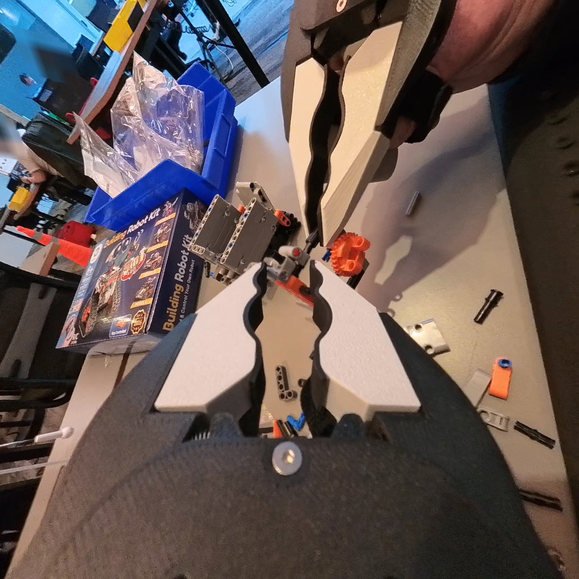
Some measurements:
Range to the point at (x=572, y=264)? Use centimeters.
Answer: 13.7 cm
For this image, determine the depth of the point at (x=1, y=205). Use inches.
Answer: 169.0 in
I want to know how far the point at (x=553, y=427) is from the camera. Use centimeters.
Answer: 13.3 cm
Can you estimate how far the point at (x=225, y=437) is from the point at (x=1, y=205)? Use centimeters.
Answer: 677.9 cm
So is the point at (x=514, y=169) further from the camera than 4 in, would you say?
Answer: Yes
